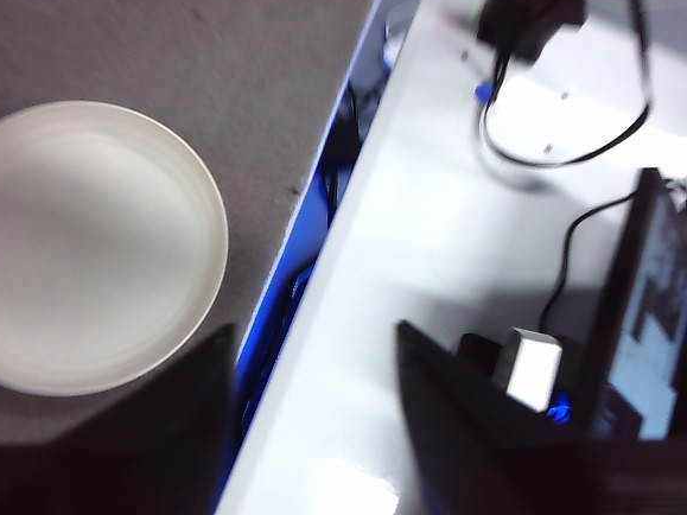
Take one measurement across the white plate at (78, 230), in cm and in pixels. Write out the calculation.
True size ~ 20.1 cm
Opposite edges: (78, 102), (78, 393)
Size in pixels = 393 - 102 = 291 px
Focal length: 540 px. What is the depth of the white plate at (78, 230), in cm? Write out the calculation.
Depth = focal length * true size / size in pixels = 540 * 20.1 / 291 = 37.3 cm
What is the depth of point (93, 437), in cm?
8.0
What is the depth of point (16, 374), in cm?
35.0
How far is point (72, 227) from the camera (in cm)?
38.0
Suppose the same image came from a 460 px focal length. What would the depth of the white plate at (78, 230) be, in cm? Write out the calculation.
Depth = focal length * true size / size in pixels = 460 * 20.1 / 291 = 31.8 cm
